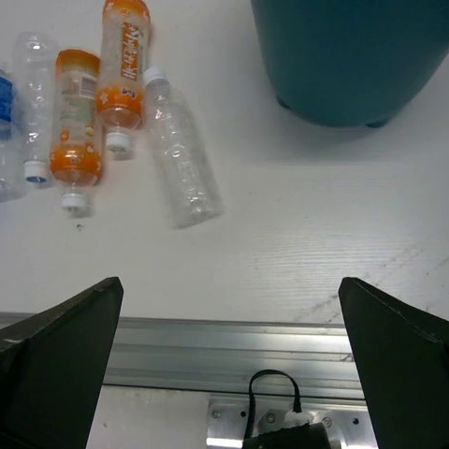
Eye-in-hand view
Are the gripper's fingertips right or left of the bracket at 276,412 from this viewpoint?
left
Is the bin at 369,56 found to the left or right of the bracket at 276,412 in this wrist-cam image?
right
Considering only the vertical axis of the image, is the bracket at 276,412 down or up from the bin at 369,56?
down
